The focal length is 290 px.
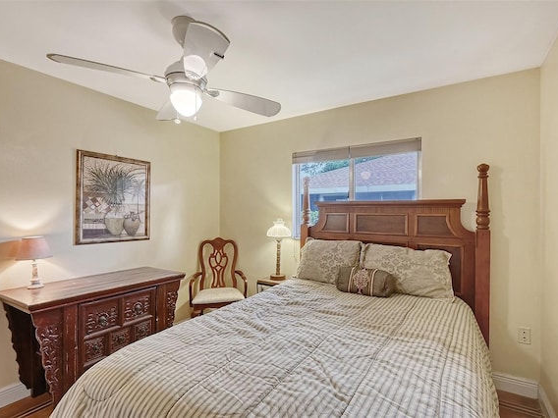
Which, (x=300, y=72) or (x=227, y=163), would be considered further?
(x=227, y=163)

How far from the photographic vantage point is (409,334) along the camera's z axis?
1432 millimetres

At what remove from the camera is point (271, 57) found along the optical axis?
2017 mm

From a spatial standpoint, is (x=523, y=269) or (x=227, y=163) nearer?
(x=523, y=269)

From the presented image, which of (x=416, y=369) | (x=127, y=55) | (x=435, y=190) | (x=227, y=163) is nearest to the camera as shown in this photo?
(x=416, y=369)

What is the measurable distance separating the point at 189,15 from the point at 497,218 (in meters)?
2.57

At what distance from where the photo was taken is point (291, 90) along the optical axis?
2572mm

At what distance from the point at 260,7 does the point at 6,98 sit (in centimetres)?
203

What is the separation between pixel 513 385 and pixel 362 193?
1934 millimetres

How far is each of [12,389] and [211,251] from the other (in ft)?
6.88

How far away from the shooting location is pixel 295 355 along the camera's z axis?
4.11ft

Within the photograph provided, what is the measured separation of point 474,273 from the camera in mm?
2218

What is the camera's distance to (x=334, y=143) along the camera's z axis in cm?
300

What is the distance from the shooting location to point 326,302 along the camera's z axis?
6.48 feet

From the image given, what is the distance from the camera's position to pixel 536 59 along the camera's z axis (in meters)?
1.96

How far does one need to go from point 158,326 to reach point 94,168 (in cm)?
154

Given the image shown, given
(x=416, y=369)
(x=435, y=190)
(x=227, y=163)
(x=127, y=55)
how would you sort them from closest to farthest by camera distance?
1. (x=416, y=369)
2. (x=127, y=55)
3. (x=435, y=190)
4. (x=227, y=163)

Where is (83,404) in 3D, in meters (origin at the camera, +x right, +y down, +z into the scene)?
(-0.77, 0.77, 1.16)

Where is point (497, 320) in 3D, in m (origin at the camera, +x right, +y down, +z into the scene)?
(1.72, 0.88, 2.20)

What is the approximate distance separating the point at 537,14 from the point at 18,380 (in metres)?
4.16

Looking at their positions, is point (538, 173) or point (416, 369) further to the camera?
point (538, 173)

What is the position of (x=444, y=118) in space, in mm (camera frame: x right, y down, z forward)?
(1418, -777, 2410)

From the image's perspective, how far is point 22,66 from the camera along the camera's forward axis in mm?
2242
